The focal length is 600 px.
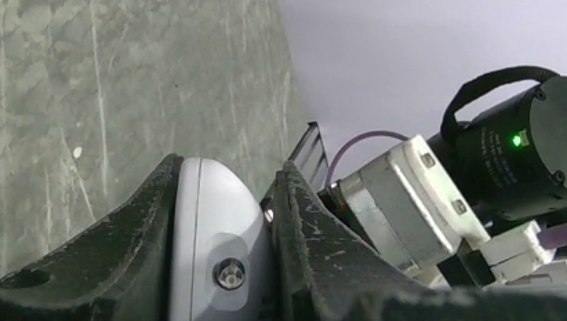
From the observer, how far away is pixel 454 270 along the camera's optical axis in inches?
8.75

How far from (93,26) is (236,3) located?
0.283 m

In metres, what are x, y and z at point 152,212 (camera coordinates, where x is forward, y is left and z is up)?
(0.106, 0.023, -0.009)

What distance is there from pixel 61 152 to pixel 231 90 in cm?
26.9

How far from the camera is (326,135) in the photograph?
0.848 m

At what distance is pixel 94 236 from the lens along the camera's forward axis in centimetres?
9.5

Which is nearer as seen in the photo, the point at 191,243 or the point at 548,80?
the point at 191,243

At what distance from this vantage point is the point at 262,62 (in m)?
0.666

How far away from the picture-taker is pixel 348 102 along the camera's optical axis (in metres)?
0.823

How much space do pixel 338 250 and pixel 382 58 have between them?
2.382 ft

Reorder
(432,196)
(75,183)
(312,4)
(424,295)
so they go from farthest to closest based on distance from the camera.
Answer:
1. (312,4)
2. (75,183)
3. (432,196)
4. (424,295)

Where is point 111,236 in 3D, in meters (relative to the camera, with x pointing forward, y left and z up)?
(0.095, 0.027, -0.012)

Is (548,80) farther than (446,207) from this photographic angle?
Yes

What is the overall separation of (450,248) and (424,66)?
0.601 m

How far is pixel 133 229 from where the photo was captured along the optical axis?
0.322 ft

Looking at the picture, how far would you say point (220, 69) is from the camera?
0.530 metres

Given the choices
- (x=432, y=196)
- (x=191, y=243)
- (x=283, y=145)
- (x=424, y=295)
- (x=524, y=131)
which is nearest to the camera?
(x=424, y=295)

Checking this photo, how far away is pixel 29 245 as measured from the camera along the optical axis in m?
0.270

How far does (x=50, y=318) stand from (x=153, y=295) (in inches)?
1.88

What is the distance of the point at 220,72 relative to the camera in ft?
1.737

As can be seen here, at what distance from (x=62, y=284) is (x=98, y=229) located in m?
0.024

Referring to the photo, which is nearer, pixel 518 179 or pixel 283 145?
pixel 518 179

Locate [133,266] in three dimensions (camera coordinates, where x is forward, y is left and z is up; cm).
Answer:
(8.5, 2.1, -1.5)
